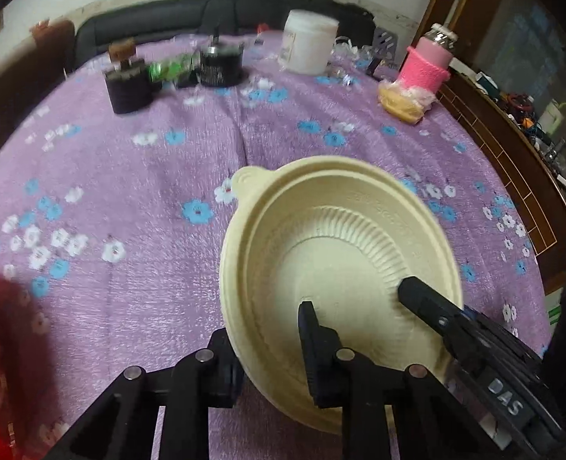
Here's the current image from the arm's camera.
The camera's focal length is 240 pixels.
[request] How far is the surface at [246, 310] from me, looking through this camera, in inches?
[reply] approximately 3.5 in
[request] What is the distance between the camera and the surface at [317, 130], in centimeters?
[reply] approximately 24.8 cm
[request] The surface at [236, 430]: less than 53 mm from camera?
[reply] no
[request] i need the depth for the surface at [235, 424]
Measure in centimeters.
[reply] approximately 10.4 cm
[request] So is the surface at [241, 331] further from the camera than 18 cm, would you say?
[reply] no
